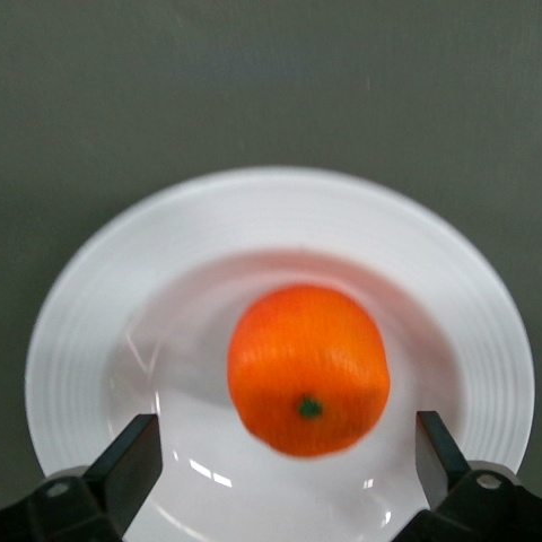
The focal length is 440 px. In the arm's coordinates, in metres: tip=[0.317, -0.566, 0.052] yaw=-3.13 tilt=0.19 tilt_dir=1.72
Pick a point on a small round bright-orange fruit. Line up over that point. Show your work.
Small round bright-orange fruit: pixel (308, 384)
Spot straight below the gripper: (289, 439)
Offset right in the image ≈ 0.008 m
Offset up in the image ≈ 0.025 m
Image right, in the arm's axes = (cos(yaw), sin(yaw)) = (cos(-3.13), sin(-3.13)) = (-1.000, -0.012)
Image up, in the arm's axes = (-sin(yaw), cos(yaw)) = (0.012, -1.000)
Move = offset right × image right + offset up × image up = 0.008 × (-1.000, -0.012) + 0.025 × (0.012, -1.000) = (-0.008, -0.025) m
Goal = tip + move = (0.317, -0.566) + (-0.008, -0.025) = (0.309, -0.591) m
Distance to move = √((-0.008)² + (-0.025)²) = 0.026 m
Lined up before the move (within 0.02 m)? 0.026 ≥ 0.02, so no
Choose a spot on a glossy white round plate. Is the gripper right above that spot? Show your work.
Glossy white round plate: pixel (99, 294)
Spot straight below the gripper: (289, 439)
Offset right in the image ≈ -0.075 m
Offset up in the image ≈ 0.052 m
Image right, in the arm's axes = (cos(yaw), sin(yaw)) = (cos(-3.13), sin(-3.13)) = (-1.000, -0.012)
Image up, in the arm's axes = (-sin(yaw), cos(yaw)) = (0.012, -1.000)
Move = offset right × image right + offset up × image up = -0.075 × (-1.000, -0.012) + 0.052 × (0.012, -1.000) = (0.076, -0.051) m
Goal = tip + move = (0.317, -0.566) + (0.076, -0.051) = (0.393, -0.617) m
Distance to move = √(0.076² + (-0.051)²) = 0.092 m
Lined up (within 0.02 m)? 0.092 ≥ 0.02, so no
